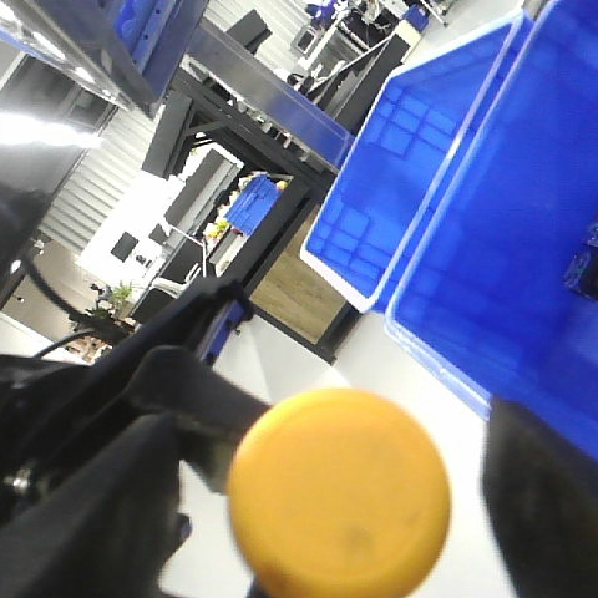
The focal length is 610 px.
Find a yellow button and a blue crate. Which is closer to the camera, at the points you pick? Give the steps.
Yellow button: pixel (339, 492), depth ≈ 10.1 cm
Blue crate: pixel (425, 118), depth ≈ 94.6 cm
Depths: 10.1 < 94.6
Closer: yellow button
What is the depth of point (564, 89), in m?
0.535
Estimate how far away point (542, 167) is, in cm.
54.3
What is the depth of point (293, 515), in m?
0.099
